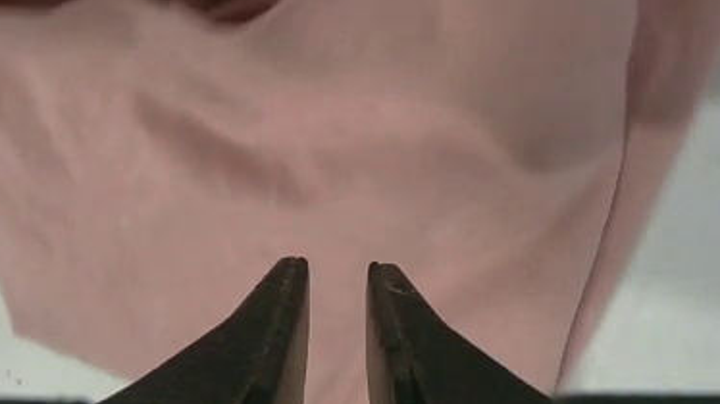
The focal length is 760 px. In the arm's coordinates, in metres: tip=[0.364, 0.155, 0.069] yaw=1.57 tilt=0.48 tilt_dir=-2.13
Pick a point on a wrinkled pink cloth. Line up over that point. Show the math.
Wrinkled pink cloth: at (318, 108)
Spot straight below the gripper: (420, 150)
Gap right in the picture: about -0.027 m
Gap up in the picture: about 0.006 m
Picture right, in the arm's axes = (cos(yaw), sin(yaw)) = (cos(1.57), sin(1.57)) = (0.001, 1.000)
Picture up, in the arm's axes = (-sin(yaw), cos(yaw)) = (-1.000, 0.001)
Move = gap right * picture right + gap up * picture up = -0.027 * (0.001, 1.000) + 0.006 * (-1.000, 0.001) = (-0.006, -0.027) m
New position = tip + move = (0.364, 0.155) + (-0.006, -0.027) = (0.358, 0.128) m
Length of the move = sqrt((-0.006)^2 + (-0.027)^2) = 0.028 m
Lined up before moving (within 0.02 m)? 0.028 >= 0.02, so no
